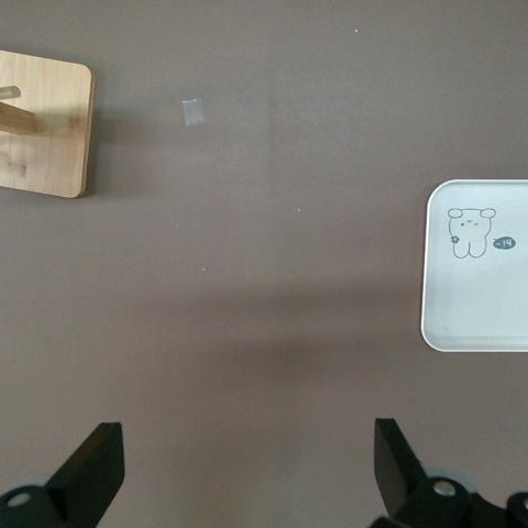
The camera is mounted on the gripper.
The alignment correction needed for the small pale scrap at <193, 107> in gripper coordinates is 9.4 cm to the left and 22.7 cm up.
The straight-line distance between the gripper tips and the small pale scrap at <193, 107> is 44.7 cm.
